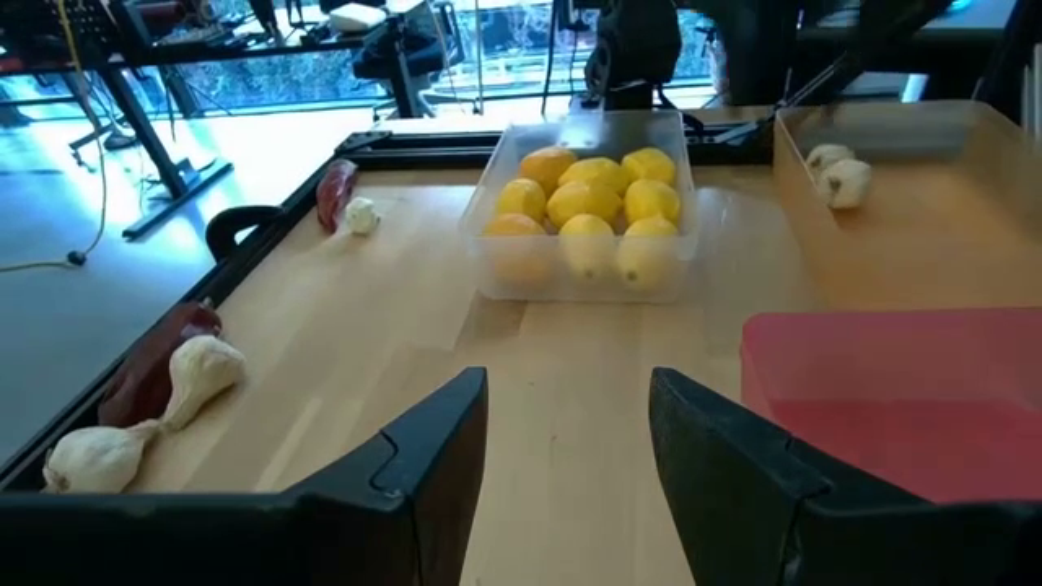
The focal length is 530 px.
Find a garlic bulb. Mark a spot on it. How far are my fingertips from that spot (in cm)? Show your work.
Where the fingertips would meet: pixel (574, 390), depth ≈ 11.0 cm
Garlic bulb: pixel (207, 363), depth ≈ 37.2 cm
Ahead = object depth - fingertip depth = 37.2 - 11.0 = 26.2 cm
Right of the fingertips ≈ -23.6 cm
Down from the fingertips ≈ 2.8 cm
Distance = √(ahead² + right² + down²) = √(26.2² + (-23.6)² + 2.8²) = 35.4 cm
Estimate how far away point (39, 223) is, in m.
2.74
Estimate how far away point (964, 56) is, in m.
0.67
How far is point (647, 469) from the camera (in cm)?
30.9
